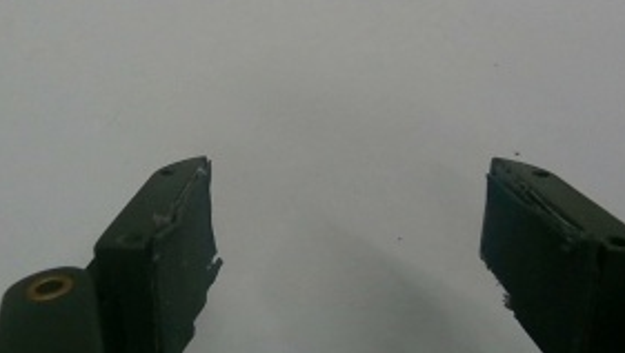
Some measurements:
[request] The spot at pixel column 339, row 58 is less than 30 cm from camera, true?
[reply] Yes
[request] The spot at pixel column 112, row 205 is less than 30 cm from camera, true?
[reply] Yes
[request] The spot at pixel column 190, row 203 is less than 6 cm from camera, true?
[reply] No
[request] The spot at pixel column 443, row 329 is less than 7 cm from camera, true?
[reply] No
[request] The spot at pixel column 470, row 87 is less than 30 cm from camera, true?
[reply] Yes
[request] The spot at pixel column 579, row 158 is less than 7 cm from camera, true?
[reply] No
